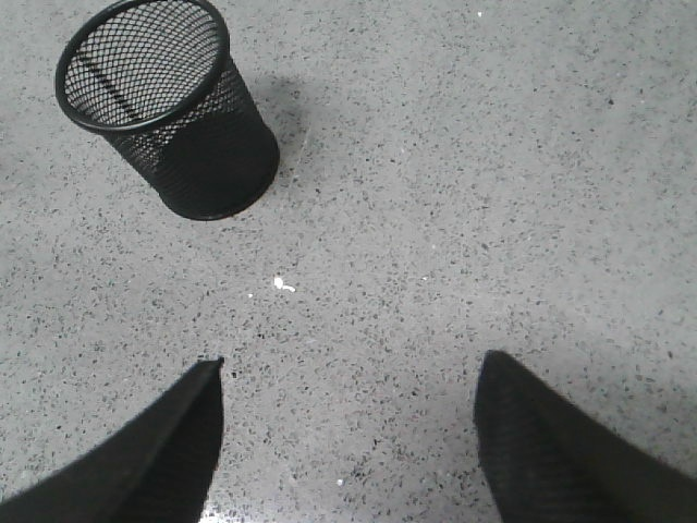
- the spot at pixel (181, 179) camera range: 292 millimeters.
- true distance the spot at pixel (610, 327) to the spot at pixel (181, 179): 235 millimeters.
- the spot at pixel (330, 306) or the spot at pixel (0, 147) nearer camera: The spot at pixel (330, 306).
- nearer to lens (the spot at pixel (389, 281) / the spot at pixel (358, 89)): The spot at pixel (389, 281).
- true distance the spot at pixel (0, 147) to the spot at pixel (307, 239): 247 millimeters.
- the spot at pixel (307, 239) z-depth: 314 millimeters.
